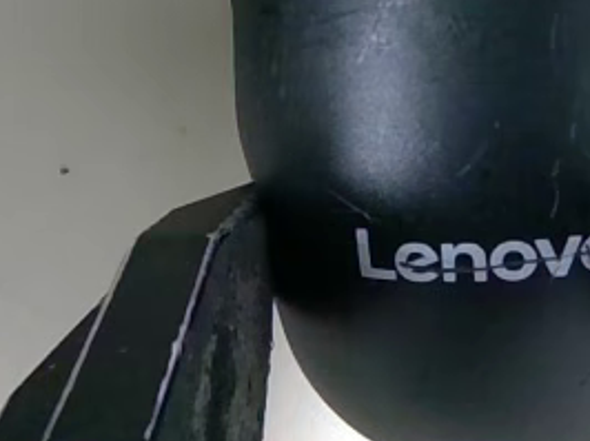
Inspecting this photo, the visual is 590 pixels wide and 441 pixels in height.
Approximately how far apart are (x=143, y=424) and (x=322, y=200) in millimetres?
31

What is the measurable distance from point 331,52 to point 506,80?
0.017m

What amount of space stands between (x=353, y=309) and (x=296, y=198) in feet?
0.041

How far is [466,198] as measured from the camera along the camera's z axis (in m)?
0.079

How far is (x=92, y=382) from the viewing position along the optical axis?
66 millimetres

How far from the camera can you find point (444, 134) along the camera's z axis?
0.079 m

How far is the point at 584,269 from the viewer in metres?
0.081

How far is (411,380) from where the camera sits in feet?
0.292

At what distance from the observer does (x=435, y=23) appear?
7.9 cm

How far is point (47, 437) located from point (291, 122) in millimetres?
38

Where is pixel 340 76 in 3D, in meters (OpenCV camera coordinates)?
(0.004, -0.014, 0.083)

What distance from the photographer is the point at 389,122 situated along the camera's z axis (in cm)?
8.0

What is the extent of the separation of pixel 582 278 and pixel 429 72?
25 millimetres

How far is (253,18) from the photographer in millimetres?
91

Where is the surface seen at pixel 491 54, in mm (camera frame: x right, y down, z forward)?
(18, -15, 78)

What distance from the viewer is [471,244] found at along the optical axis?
0.264ft

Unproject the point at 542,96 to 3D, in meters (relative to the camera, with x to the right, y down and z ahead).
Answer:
(0.023, -0.012, 0.078)
